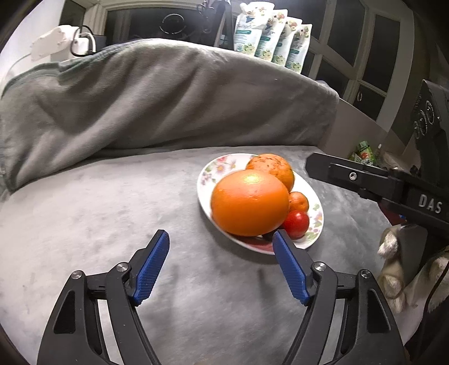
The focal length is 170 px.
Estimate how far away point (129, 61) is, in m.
0.179
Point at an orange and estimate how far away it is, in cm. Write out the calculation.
Position in the image: (248, 200)
Opposite edges: (210, 203), (288, 203)
Size in the image = 288 - 210 = 78 px
Actual size ≈ 7.2 cm
Depth = focal length * actual size / size in the image = 170 * 7.2 / 78 = 15.7 cm
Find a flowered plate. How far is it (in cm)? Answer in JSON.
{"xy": [219, 168], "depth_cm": 25.1}
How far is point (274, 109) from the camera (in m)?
0.337
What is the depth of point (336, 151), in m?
0.573
